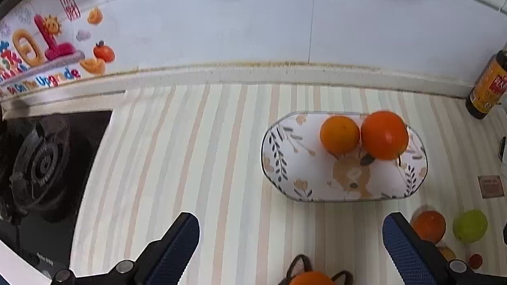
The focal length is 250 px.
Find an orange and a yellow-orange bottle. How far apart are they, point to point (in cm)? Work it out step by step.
Orange: pixel (385, 139), depth ≈ 34.8 cm
Yellow-orange bottle: pixel (478, 102), depth ≈ 43.4 cm
Difference in the image plane ≈ 29.2 cm
Depth difference = 43.4 − 34.8 = 8.6 cm
Straight-line distance = √(difference in the image plane² + depth difference²) = √(29.2² + 8.6²) = 30.4 cm
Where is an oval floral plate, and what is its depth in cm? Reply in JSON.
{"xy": [295, 162], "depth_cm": 39.3}
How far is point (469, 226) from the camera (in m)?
0.301
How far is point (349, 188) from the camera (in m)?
0.370
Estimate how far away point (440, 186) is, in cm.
38.0
